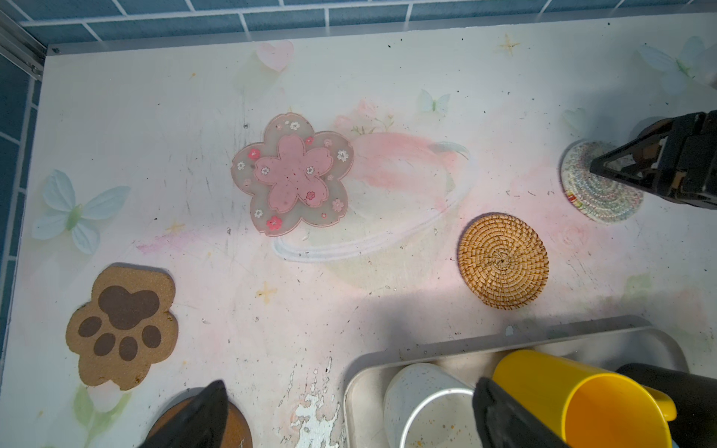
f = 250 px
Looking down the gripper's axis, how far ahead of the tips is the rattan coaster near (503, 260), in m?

0.196 meters

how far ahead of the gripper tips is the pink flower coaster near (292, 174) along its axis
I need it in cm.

25.5 centimeters

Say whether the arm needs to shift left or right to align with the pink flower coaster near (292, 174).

Left

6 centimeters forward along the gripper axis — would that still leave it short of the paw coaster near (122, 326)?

Yes

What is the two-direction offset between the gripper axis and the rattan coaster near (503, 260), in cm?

Right by 18.4 centimeters and down by 7.3 centimeters

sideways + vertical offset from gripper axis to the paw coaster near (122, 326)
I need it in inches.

Left by 10.0 inches and down by 4.7 inches

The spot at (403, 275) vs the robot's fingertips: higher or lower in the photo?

Higher

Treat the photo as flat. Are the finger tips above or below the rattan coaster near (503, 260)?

Below

